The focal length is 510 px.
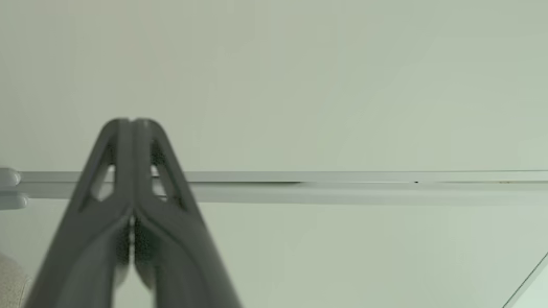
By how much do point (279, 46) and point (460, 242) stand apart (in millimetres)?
623

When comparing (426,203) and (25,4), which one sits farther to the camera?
(426,203)

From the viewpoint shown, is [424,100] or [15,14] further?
[424,100]

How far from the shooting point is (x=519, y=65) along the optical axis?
88.2 centimetres

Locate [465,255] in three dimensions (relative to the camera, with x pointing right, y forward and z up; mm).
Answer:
(380, 1202, -209)

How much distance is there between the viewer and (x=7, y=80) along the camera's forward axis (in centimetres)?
72.4

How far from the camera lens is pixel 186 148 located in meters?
0.884

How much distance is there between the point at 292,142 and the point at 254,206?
0.160 metres

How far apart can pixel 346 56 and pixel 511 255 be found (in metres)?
0.650

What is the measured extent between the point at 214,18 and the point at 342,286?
73.8cm

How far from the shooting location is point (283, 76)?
821 mm

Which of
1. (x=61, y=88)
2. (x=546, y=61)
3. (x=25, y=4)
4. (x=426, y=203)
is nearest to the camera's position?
(x=25, y=4)

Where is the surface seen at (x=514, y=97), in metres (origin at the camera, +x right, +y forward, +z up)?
(0.361, 0.926, 0.089)

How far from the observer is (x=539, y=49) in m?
0.866

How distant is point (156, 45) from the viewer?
2.425 ft

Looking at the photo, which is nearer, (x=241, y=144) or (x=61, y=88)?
(x=61, y=88)

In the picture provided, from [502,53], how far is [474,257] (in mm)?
508

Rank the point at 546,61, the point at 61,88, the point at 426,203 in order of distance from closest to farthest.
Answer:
the point at 61,88 < the point at 546,61 < the point at 426,203

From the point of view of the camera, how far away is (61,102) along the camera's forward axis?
2.547 ft

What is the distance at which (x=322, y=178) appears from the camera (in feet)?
3.263

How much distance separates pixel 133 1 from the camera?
0.684 metres

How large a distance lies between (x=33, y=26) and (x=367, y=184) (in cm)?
65.0

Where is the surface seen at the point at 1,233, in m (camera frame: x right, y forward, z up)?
(-0.548, 0.951, -0.169)
